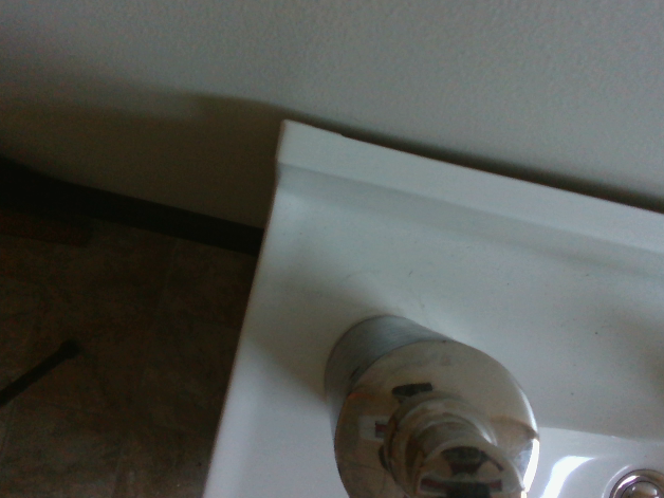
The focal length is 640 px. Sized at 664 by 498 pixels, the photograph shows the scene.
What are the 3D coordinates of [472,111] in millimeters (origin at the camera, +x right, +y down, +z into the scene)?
(50, -49, 229)

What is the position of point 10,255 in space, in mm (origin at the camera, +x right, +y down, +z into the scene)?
(-547, 11, 1103)

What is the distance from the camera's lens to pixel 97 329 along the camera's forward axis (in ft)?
3.618

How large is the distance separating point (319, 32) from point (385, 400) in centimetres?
11.1

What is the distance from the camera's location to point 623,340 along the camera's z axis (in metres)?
0.323

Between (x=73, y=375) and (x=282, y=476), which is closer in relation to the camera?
(x=282, y=476)

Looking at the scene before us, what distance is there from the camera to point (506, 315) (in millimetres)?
320

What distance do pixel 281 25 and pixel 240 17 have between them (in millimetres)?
13

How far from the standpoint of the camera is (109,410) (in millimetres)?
1097

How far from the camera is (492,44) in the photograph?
0.586 feet

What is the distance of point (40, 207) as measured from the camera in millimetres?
975

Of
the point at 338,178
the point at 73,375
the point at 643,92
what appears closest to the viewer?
the point at 643,92

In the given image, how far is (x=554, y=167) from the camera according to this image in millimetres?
268

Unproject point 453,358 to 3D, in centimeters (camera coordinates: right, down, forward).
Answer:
(3.5, 3.1, 18.3)

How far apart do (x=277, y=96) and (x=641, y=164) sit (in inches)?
5.62

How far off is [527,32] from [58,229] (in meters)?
0.968

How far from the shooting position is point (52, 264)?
1.106 m

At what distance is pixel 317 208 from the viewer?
315 millimetres

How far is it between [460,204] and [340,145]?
0.054 metres

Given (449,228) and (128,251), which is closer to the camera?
(449,228)

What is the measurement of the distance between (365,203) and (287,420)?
0.112m

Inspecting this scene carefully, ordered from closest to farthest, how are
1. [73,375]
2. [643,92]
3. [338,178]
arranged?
1. [643,92]
2. [338,178]
3. [73,375]

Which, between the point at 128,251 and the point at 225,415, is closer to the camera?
the point at 225,415
